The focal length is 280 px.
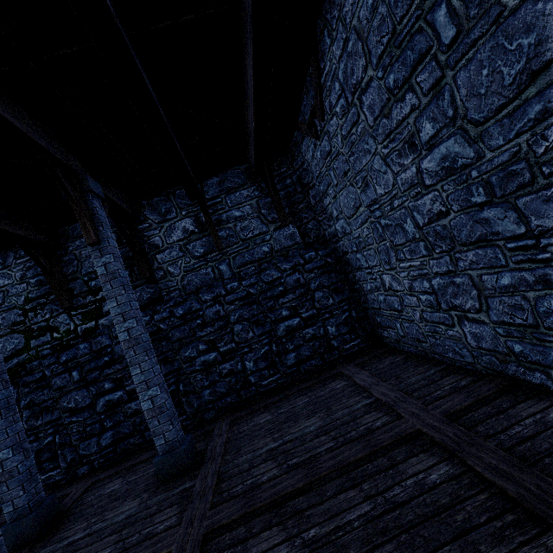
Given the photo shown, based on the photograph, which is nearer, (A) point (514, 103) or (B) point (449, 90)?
(A) point (514, 103)

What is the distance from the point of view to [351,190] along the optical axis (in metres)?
5.57

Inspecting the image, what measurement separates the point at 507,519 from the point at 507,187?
2.72m

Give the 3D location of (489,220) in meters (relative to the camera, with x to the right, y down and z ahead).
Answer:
(2.27, -0.59, 2.94)

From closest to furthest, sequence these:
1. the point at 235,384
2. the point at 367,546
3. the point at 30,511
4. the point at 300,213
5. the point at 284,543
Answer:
the point at 367,546 → the point at 284,543 → the point at 30,511 → the point at 235,384 → the point at 300,213

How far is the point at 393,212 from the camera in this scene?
14.8 feet

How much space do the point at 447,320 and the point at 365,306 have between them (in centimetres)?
292

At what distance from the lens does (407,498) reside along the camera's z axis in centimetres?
242

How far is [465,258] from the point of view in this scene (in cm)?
345

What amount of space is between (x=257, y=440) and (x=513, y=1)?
5.84 metres

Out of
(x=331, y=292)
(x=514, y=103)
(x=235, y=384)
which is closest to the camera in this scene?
(x=514, y=103)

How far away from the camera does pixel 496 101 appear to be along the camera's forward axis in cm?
245

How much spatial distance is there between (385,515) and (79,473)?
699 cm

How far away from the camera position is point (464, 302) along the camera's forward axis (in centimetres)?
375

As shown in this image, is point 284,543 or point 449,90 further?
point 449,90

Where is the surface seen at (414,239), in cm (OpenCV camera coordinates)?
(212, -57, 426)

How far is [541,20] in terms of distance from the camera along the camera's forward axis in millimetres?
1976

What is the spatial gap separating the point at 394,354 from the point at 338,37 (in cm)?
583

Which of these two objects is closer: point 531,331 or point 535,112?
point 535,112

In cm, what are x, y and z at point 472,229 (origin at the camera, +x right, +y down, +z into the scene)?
(226, -54, 319)

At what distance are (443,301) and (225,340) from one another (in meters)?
4.81

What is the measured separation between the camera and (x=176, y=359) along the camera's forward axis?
6723mm

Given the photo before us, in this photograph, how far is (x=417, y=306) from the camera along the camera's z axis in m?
4.86
